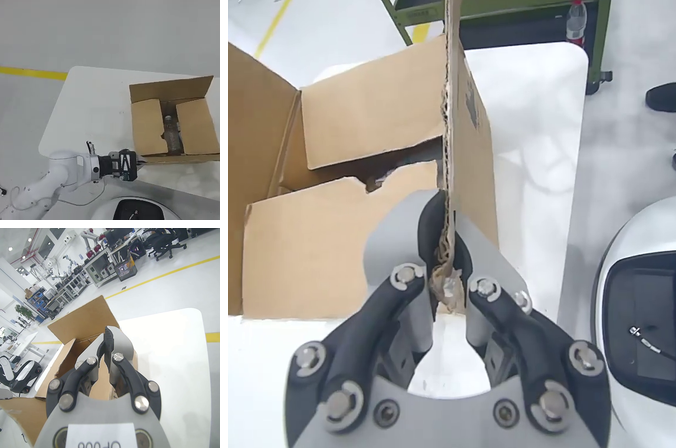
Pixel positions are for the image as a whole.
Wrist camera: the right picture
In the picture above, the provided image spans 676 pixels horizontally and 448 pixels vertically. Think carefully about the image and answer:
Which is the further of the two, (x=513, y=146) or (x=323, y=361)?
(x=513, y=146)

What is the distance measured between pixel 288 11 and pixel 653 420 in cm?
318.9

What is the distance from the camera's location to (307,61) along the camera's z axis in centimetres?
185.1

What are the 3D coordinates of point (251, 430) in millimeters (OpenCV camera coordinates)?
(-323, 334, 433)

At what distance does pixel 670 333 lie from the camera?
23.93 inches

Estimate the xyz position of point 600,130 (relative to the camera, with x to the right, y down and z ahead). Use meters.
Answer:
(0.549, -0.343, 1.021)

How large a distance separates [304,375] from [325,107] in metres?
0.367

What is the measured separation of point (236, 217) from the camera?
29.7cm

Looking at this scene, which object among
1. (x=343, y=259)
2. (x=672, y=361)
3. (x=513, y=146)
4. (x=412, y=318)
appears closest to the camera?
(x=412, y=318)

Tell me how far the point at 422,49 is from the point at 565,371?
349 mm

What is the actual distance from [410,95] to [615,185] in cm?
86.8

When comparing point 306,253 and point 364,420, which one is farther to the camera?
point 306,253

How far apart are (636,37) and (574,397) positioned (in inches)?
58.37

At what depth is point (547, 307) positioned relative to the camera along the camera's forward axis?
355 mm

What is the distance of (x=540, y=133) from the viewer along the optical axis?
424 mm

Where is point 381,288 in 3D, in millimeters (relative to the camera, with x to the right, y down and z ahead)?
(-22, 20, 88)

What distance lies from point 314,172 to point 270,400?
374 millimetres

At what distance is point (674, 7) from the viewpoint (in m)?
1.064

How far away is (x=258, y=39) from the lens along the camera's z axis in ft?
7.169

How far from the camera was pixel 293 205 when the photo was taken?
291 mm

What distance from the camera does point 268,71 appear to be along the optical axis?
0.323 meters

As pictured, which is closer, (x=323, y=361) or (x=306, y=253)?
(x=323, y=361)

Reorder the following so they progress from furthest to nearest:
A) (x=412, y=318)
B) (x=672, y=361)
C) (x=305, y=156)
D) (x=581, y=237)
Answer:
(x=581, y=237), (x=672, y=361), (x=305, y=156), (x=412, y=318)
